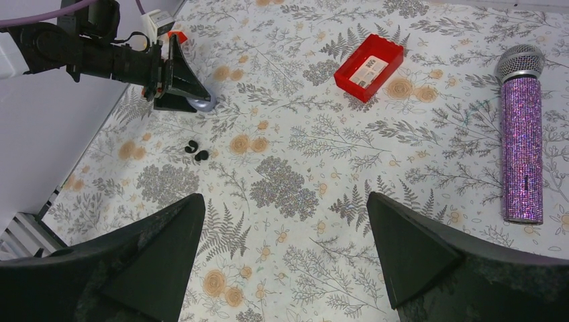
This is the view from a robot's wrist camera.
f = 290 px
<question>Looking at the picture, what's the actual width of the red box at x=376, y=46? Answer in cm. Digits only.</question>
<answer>7.2</answer>
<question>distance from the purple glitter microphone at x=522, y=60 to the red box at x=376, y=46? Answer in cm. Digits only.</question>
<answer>20.3</answer>
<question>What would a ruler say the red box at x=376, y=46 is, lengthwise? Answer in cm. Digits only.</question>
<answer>10.6</answer>
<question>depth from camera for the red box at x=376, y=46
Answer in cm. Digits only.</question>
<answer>48.5</answer>
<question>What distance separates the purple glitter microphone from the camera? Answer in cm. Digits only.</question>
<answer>37.0</answer>
